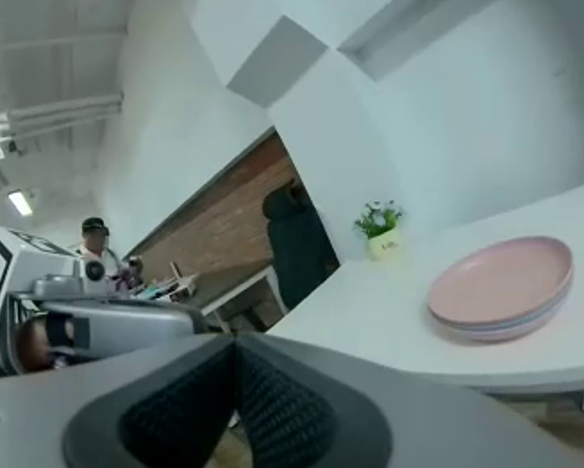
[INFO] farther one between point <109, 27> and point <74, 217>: point <74, 217>
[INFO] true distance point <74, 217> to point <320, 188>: 516.6 centimeters
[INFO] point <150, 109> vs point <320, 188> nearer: point <320, 188>
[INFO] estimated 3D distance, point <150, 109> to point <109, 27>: 88.7 centimeters
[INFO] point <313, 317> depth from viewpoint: 73.0 centimeters
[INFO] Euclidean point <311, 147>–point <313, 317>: 67.1 centimeters
